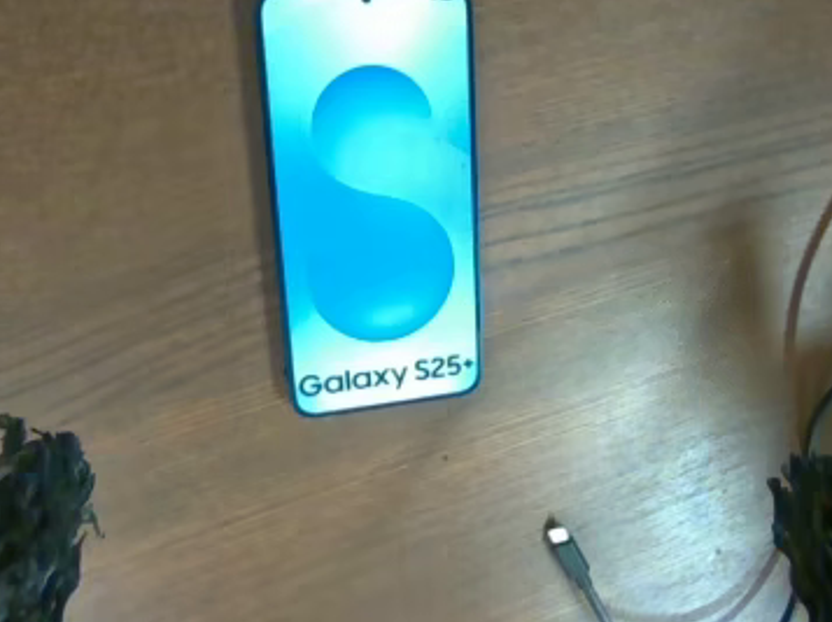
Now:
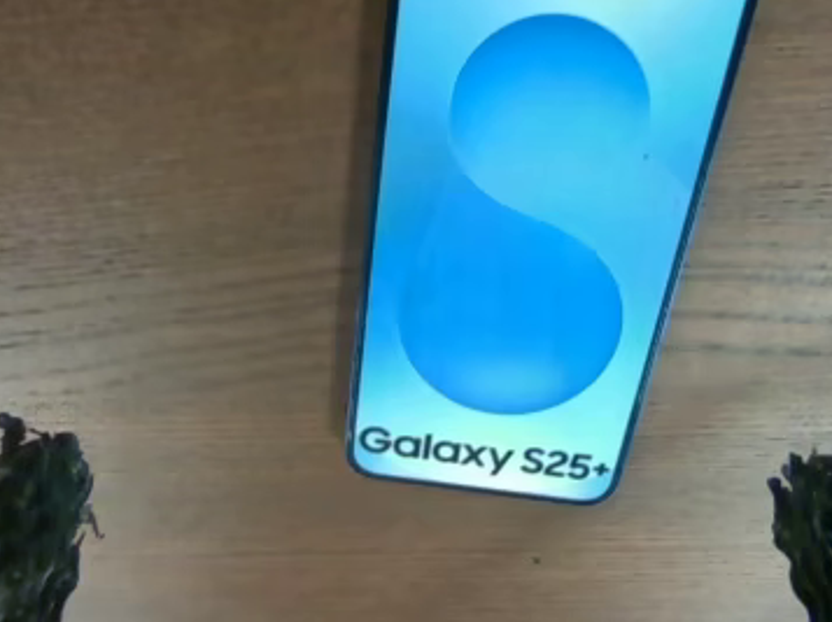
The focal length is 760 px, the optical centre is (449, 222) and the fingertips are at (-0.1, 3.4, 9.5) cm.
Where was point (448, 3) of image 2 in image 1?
[298, 72]
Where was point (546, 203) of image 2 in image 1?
[388, 185]
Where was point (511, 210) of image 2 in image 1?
[368, 194]
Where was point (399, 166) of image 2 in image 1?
[289, 182]
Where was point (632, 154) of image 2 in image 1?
[430, 142]
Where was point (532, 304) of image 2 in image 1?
[394, 254]
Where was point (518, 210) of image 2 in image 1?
[372, 193]
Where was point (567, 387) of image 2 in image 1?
[431, 307]
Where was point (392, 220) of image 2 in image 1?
[293, 221]
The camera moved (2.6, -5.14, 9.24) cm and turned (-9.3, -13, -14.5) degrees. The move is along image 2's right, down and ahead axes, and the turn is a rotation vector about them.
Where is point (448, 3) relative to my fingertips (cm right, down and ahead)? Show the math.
In image 1: (298, 72)
Lens distortion: small
With the camera's turn undone = (298, 72) rotated by (9.3, 13, 14.5) degrees = (528, -71)
Parallax in x = 528 - 448 = 80 px
Pixels from centre = 528 - 449 = 79 px
Depth = (focal length * move right - pixels from centre * move ahead) / parallax = (760 * 2.6 - 79 * 9.24) / 80 = (1976 - 729.96) / 80 = 1246.04 / 80 = 15.6 cm
Right of the camera = (x - centre x) * depth / focal length = (448 - 449) * 15.6 / 760 = 0.0 cm
Down from the camera = (y - centre y) * depth / focal length = (3 - 222) * 15.6 / 760 = -4.5 cm
Offset = (right, down, depth) - fingertips = (0.0, -4.5, 15.6) - (-0.1, 3.4, 9.5) = (0.1, -7.9, 6.1) cm
Is that point where the fingertips would close? no
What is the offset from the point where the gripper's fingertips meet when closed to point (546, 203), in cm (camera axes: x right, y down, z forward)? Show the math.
In image 1: (388, 185)
Lens distortion: small
With the camera's turn undone = (388, 185) rotated by (9.3, 13, 14.5) degrees = (588, 67)
Parallax in y = 67 - 203 = -136 px
Pixels from centre = 67 - 222 = -155 px
Depth = (focal length * move down - pixels from centre * move ahead) / parallax = (760 * (-5.14) - (-155) * 9.24) / (-136) = (-3906.4 - (-1432.2)) / (-136) = -2474.2 / (-136) = 18.2 cm
Right of the camera = (x - centre x) * depth / focal length = (546 - 449) * 18.2 / 760 = 2.3 cm
Down from the camera = (y - centre y) * depth / focal length = (203 - 222) * 18.2 / 760 = -0.5 cm
Offset = (right, down, depth) - fingertips = (2.3, -0.5, 18.2) - (-0.1, 3.4, 9.5) = (2.4, -3.9, 8.7) cm
Is that point where the fingertips would close? no
